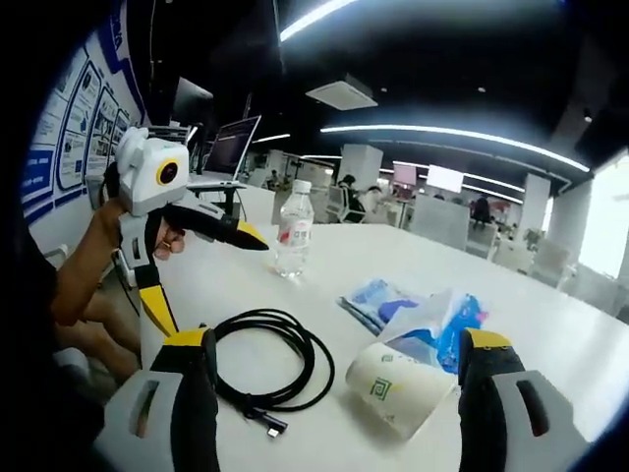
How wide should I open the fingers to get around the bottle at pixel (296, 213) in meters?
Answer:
~0.053 m
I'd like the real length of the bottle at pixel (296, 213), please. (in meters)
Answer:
~0.172 m
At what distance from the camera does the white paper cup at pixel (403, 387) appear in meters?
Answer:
~0.118 m
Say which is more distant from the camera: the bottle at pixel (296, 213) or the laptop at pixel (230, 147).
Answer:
the laptop
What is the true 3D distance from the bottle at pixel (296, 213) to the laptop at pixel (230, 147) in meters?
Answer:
~0.547 m
